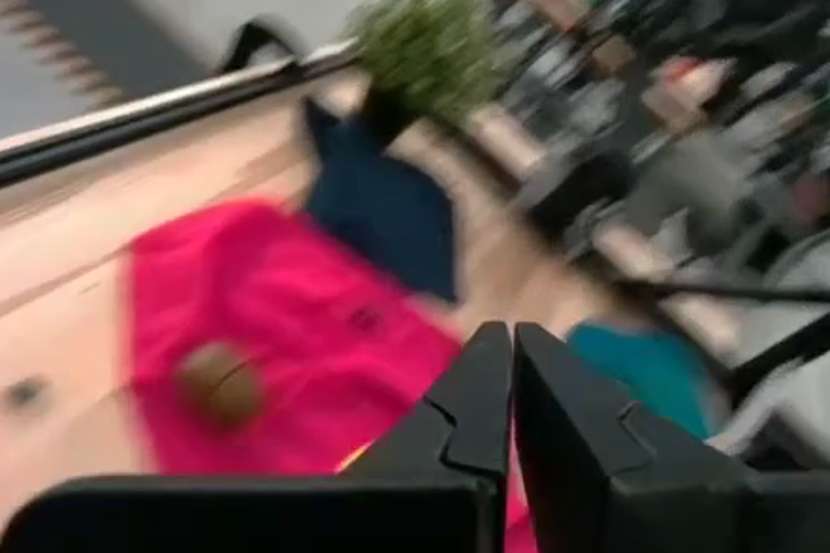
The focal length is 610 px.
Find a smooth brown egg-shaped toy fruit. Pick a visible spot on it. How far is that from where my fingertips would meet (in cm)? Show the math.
Where the fingertips would meet: pixel (521, 354), depth ≈ 11.0 cm
Smooth brown egg-shaped toy fruit: pixel (217, 377), depth ≈ 43.1 cm
Forward = object depth - fingertip depth = 43.1 - 11.0 = 32.1 cm
Right of the fingertips ≈ -18.5 cm
Down from the fingertips ≈ 7.2 cm
Total distance = √(forward² + right² + down²) = √(32.1² + (-18.5)² + 7.2²) = 37.7 cm
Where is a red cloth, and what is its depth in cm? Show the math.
Location: (245, 281)
Edge pixels: (130, 339), (448, 335)
Span in pixels = √((448 - 130)² + (339 - 335)²) = 318 px
True span ≈ 30.2 cm
Depth = focal length × true span / span in pixels = 610 × 30.2 / 318 = 57.9 cm
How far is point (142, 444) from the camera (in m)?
0.418
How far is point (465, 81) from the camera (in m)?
0.689
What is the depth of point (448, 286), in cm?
69.4
